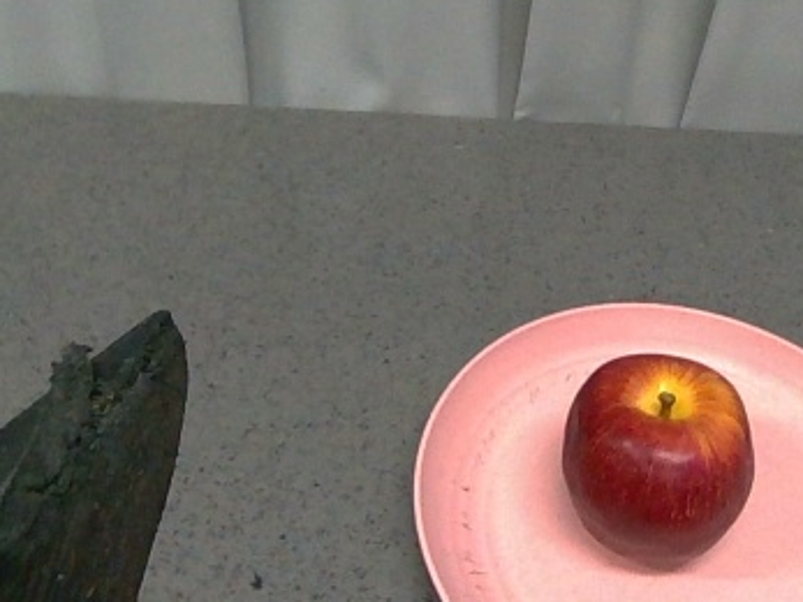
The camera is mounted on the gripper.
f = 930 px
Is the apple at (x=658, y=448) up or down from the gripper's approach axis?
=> down
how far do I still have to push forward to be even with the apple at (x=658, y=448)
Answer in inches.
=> 6.8 inches
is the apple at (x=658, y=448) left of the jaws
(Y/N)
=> N
